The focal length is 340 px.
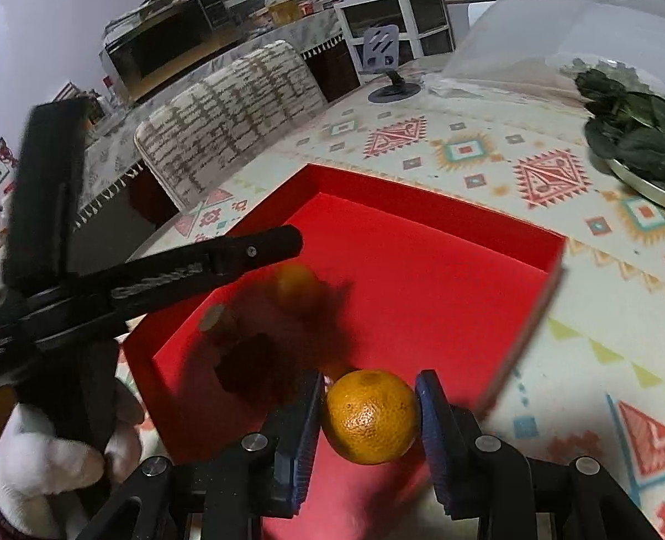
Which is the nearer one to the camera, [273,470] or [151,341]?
[273,470]

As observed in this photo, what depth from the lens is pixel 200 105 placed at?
0.566 metres

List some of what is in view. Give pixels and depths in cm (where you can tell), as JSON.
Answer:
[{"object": "clear mesh food cover", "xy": [621, 31]}, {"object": "blurred orange", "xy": [295, 282], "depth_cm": 21.8}]

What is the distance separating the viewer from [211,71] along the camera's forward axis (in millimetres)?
1056

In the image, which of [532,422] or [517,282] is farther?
[517,282]

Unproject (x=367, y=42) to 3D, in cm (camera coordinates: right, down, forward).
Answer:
(4.2, -33.7, 41.9)

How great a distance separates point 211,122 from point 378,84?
32.1 centimetres

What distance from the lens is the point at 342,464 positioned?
0.506ft

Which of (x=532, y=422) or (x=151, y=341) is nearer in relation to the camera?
(x=532, y=422)

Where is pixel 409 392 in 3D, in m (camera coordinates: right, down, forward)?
(0.025, 0.040, 0.104)

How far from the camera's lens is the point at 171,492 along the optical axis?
0.060 meters

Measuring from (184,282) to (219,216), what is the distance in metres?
0.288

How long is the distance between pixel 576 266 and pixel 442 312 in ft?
0.324

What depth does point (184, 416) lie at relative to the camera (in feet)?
0.684

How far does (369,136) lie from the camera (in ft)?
1.263

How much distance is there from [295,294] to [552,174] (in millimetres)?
237

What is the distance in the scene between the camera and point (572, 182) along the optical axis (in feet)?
0.747

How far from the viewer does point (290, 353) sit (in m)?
0.212
